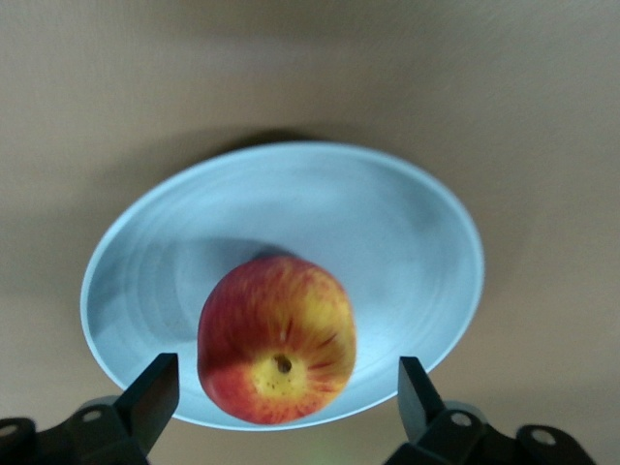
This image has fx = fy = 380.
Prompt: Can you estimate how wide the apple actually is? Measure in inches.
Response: approx. 2.6in

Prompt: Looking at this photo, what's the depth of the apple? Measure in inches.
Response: approx. 5.6in

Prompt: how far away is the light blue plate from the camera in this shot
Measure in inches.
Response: approx. 7.5in

